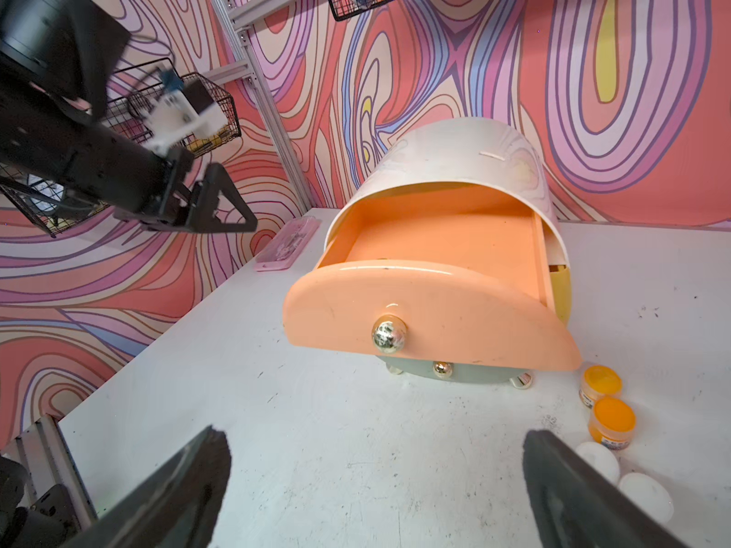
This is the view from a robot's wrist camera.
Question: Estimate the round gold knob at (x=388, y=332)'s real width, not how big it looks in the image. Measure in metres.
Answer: Approximately 0.021 meters.

